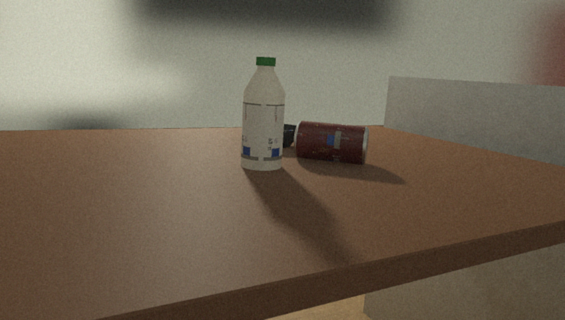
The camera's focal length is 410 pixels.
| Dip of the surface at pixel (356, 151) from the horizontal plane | 82° |
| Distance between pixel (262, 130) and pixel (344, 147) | 15.0 centimetres |
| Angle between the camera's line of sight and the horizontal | 12° |
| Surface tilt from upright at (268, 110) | 0° |
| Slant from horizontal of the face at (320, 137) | 70° |
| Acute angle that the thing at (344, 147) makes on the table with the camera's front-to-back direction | 75° |
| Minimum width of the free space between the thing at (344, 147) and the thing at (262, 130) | 4.2 centimetres |
